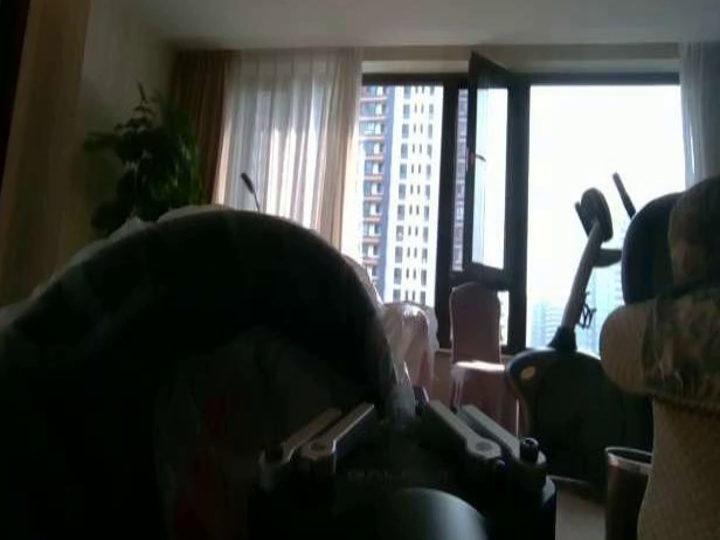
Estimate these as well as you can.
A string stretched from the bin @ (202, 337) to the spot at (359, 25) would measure 3.29m.
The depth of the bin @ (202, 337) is 0.22m.
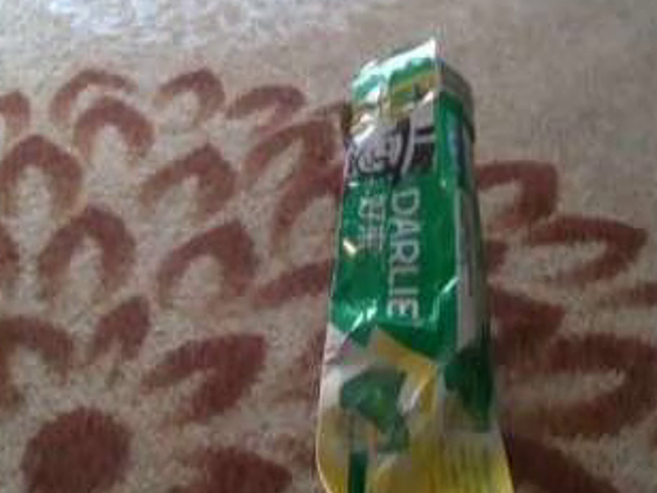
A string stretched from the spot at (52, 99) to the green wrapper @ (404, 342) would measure 0.30m.
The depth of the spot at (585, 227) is 0.37m.
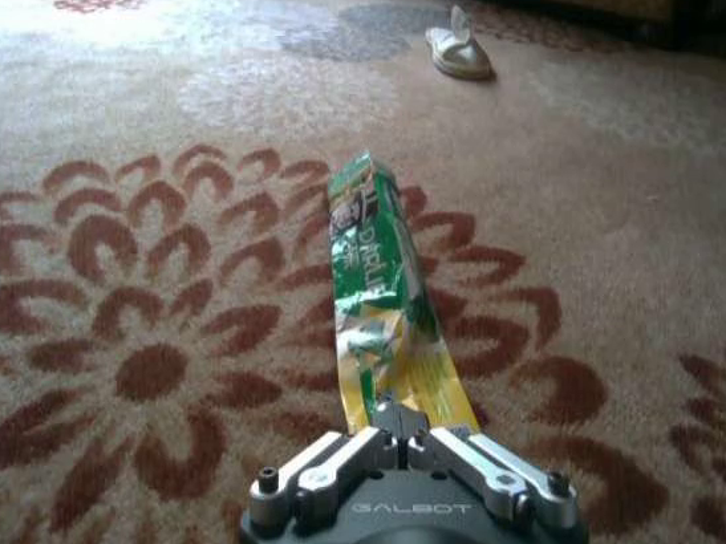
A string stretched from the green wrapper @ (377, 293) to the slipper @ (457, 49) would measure 0.61m.
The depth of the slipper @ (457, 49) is 0.79m.
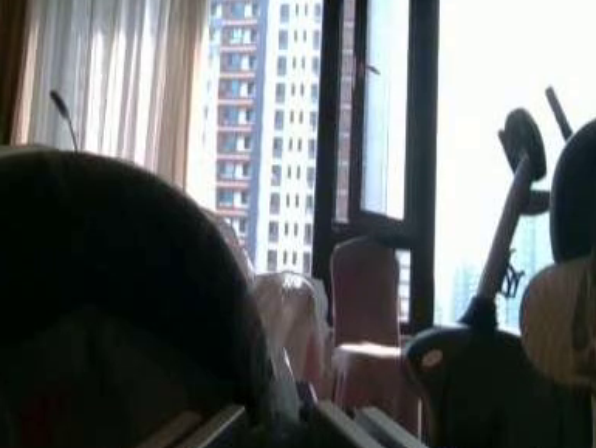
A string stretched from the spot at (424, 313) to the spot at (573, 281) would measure 2.06m.
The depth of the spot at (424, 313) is 3.18m.
